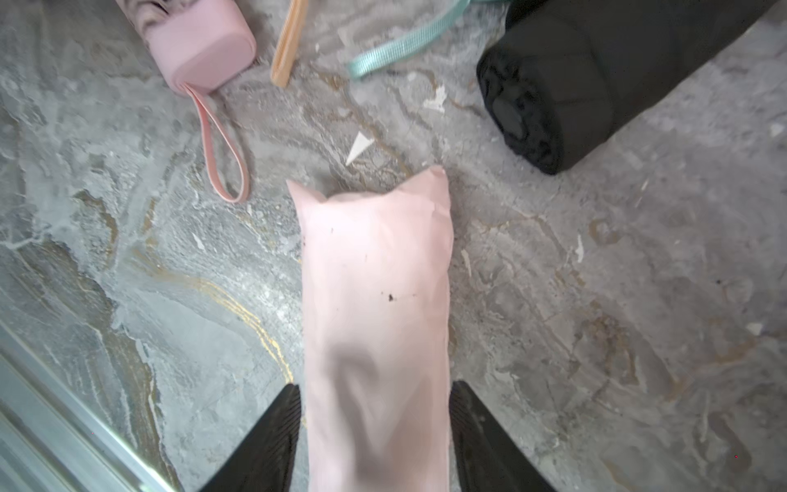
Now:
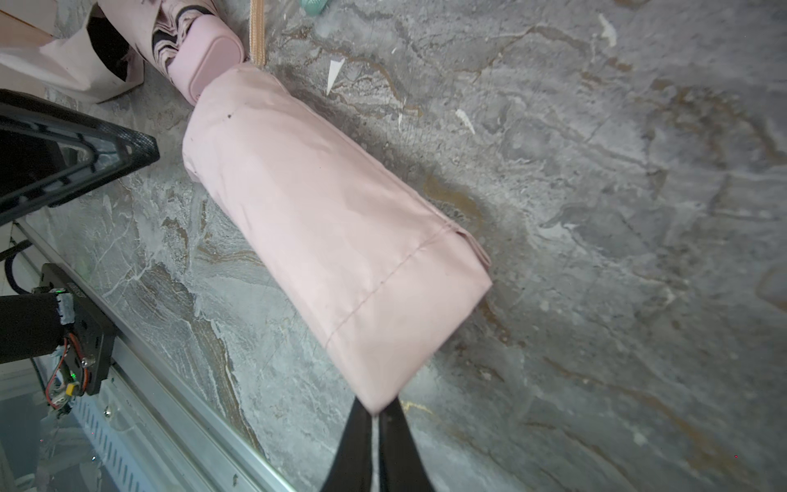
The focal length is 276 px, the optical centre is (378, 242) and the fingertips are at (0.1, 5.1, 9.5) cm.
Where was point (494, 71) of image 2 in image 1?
[500, 234]
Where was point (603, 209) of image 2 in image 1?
[538, 373]
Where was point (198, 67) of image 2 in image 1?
[197, 55]
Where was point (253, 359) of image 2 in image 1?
[190, 398]
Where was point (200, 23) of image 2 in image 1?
[214, 5]
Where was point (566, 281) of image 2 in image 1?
[501, 414]
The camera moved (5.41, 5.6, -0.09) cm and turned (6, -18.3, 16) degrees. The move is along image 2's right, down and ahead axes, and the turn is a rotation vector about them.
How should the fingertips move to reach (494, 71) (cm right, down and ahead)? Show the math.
Same point in image 1: (500, 234)
Lens distortion: small
Without the rotation = (500, 234) rotated by (-6, 18.3, -16) degrees = (621, 209)
Parallax in y = 209 − 71 = 138 px
Pixels from centre = 209 − 242 = -33 px
Depth = (focal length × move down − pixels from centre × move ahead) / parallax = (276 × 5.6 − (-33) × (-0.09)) / 138 = (1545.6 − 2.97) / 138 = 1542.63 / 138 = 11.2 cm
Right of the camera ≈ 4.8 cm
Down from the camera ≈ -6.5 cm
From the fingertips = (right, down, depth) − fingertips = (4.8, -6.5, 11.2) − (0.1, 5.1, 9.5) = (4.7, -11.6, 1.7) cm
Between the fingers? no
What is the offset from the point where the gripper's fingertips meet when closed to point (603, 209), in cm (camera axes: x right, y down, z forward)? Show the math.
Same point in image 1: (538, 373)
Lens distortion: small, but non-square pixels can throw off triangulation
Depth by eye ≈ 10.1 cm
Right of the camera = (x − centre x) × depth / focal length = (603 − 378) × 10.1 / 276 = 8.2 cm
Down from the camera = (y − centre y) × depth / focal length = (209 − 242) × 10.1 / 276 = -1.2 cm
From the fingertips = (right, down, depth) − fingertips = (8.2, -1.2, 10.1) − (0.1, 5.1, 9.5) = (8.1, -6.3, 0.6) cm
Between the fingers? no
